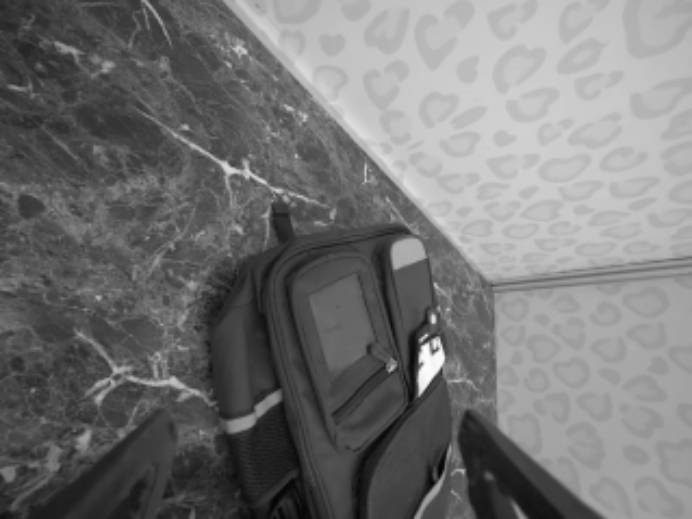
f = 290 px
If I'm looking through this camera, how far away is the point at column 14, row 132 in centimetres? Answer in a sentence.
In camera coordinates, the point at column 14, row 132 has a depth of 19.4cm.
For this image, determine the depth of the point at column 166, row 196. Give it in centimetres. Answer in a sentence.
Seen from the camera, the point at column 166, row 196 lies at a depth of 27.1cm.
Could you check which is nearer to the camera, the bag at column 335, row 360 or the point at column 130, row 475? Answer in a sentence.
Between the bag at column 335, row 360 and the point at column 130, row 475, the one that comes first in depth is the point at column 130, row 475.
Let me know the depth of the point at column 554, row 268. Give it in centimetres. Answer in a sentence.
Looking through the camera, the point at column 554, row 268 is about 87.4cm away.
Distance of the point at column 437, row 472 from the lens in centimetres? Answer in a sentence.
From where the picture was taken, the point at column 437, row 472 is about 39.4cm away.
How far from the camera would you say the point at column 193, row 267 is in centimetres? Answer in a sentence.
The point at column 193, row 267 has a depth from the camera of 28.0cm.
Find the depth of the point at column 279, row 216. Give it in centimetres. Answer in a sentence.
In this image, the depth of the point at column 279, row 216 is roughly 37.0cm.
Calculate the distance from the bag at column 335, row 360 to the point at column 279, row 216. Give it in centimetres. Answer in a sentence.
The real-world distance between the bag at column 335, row 360 and the point at column 279, row 216 is approximately 18.3cm.
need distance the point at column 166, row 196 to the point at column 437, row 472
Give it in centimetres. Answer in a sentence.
The distance from the point at column 166, row 196 to the point at column 437, row 472 is 45.2cm.
